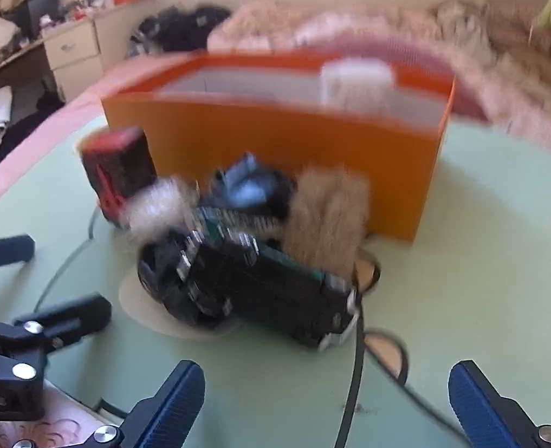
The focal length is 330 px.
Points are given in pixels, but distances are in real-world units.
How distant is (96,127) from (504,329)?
422 millimetres

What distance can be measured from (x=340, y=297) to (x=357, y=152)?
0.226ft

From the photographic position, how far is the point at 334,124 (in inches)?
5.56

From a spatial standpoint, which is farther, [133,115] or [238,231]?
[133,115]

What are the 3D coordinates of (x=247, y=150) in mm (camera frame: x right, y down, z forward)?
(-15, -39, 173)

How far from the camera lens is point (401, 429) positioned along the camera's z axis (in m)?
0.092

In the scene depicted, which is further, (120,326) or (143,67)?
(143,67)

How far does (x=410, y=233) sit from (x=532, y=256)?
0.082 m

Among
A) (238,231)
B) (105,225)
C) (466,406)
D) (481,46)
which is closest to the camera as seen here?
(466,406)

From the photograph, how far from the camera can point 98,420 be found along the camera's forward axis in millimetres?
93

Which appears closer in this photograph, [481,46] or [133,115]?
[133,115]

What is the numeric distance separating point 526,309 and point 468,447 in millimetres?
81

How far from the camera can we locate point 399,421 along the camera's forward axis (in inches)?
3.71

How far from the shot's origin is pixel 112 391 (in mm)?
109

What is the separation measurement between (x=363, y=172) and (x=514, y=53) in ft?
3.231

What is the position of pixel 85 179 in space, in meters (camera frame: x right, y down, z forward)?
(-0.162, -0.042, 0.247)

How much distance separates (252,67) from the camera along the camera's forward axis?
0.277 metres

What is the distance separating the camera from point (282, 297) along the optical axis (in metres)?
0.110

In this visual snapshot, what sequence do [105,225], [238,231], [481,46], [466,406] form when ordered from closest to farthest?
[466,406] → [238,231] → [105,225] → [481,46]

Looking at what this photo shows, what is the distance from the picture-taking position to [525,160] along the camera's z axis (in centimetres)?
24.3

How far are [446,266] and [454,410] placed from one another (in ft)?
0.264

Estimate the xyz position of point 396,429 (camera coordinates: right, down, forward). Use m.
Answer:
(0.040, 0.070, 0.092)

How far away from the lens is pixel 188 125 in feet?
0.594
